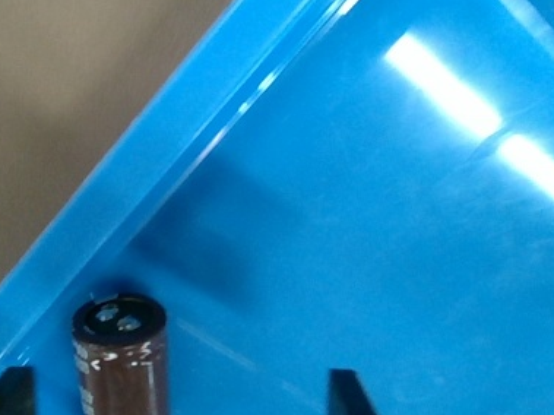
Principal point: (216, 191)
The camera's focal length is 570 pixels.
Give the dark brown electrolytic capacitor's location relative to the fingertip point as (x, y, z) in centimeters; axes follow the camera with x right, y down, z forward.

(-1.8, -0.1, 0.4)

